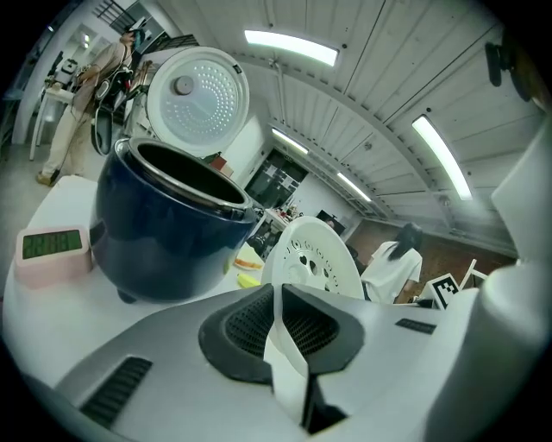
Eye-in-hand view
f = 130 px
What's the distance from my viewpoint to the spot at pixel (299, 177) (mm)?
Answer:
4920 mm
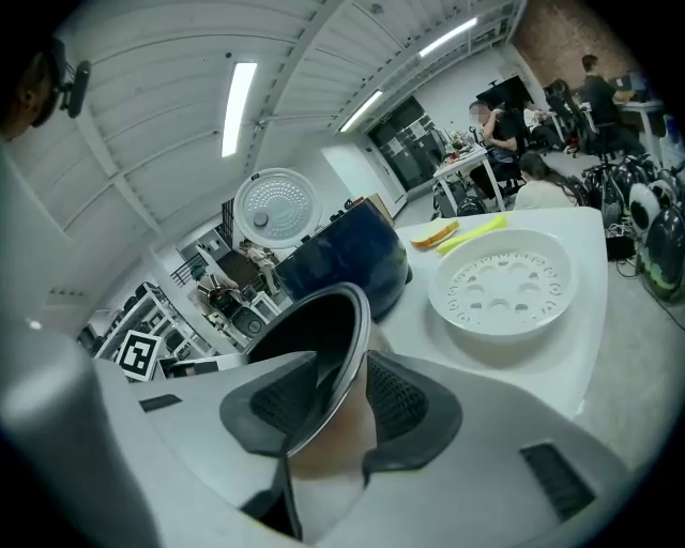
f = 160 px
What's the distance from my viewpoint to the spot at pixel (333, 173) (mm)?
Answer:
3210 mm
